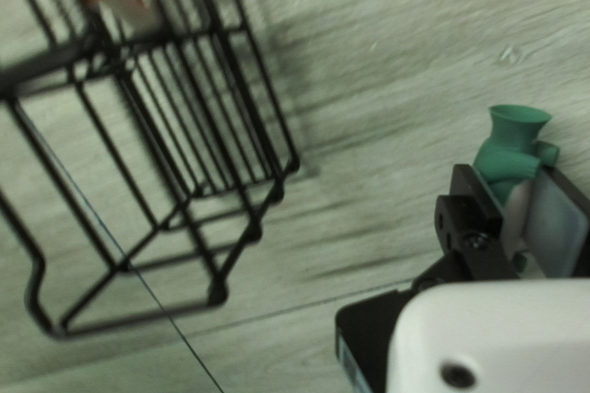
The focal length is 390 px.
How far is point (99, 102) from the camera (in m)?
0.190
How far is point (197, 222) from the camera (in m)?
0.210
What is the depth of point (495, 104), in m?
0.171
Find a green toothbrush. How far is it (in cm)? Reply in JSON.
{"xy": [507, 157], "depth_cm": 14.4}
